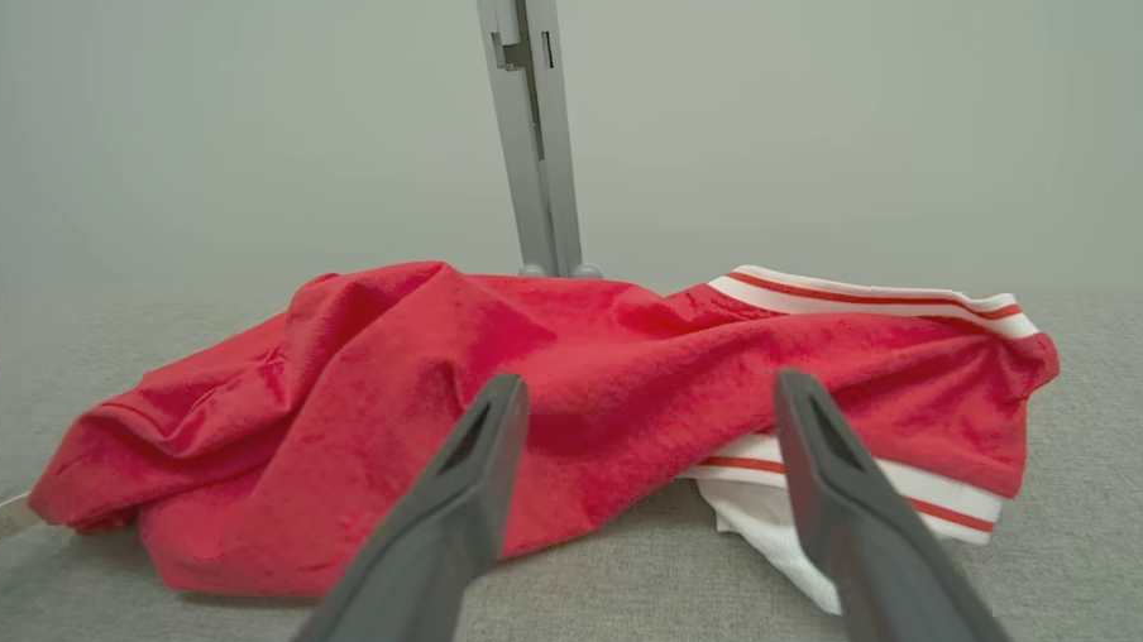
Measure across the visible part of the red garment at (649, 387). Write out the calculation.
Real size ≈ 34.4 cm
Opposite edges: (42, 475), (1039, 332)
Apparent size = √((1039 - 42)² + (475 - 332)²) = 1007 px
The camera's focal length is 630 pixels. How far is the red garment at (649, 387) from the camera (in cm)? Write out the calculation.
Depth = focal length × real size / apparent size = 630 × 34.4 / 1007 = 21.5 cm
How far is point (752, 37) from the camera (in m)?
0.612
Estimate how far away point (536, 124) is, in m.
0.688
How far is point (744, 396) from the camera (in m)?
0.213
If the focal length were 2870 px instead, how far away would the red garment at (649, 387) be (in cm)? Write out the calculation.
Depth = focal length × real size / apparent size = 2870 × 34.4 / 1007 = 98.0 cm
